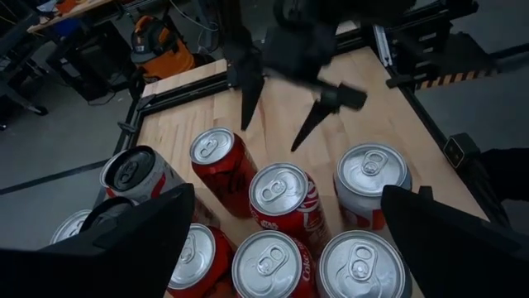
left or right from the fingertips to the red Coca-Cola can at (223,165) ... left
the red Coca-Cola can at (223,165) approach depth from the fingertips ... 160 millimetres
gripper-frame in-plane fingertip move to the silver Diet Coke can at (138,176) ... left by 130 millimetres; down by 52 millimetres
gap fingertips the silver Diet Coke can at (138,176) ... 191 millimetres
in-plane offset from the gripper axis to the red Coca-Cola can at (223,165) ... left by 55 millimetres; down by 53 millimetres
